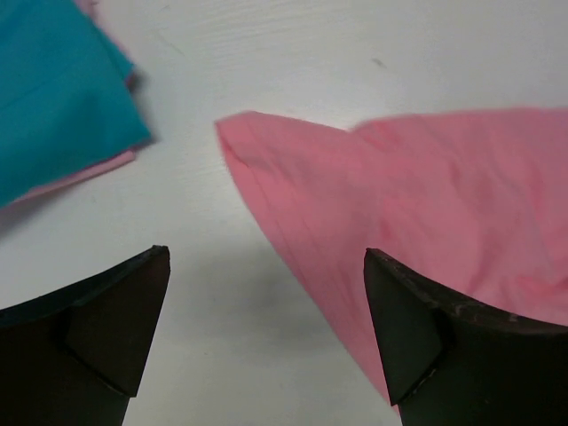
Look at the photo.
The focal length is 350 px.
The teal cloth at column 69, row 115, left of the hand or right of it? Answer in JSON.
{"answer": "left"}
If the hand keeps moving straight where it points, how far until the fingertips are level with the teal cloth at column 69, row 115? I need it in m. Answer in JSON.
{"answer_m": 0.144}
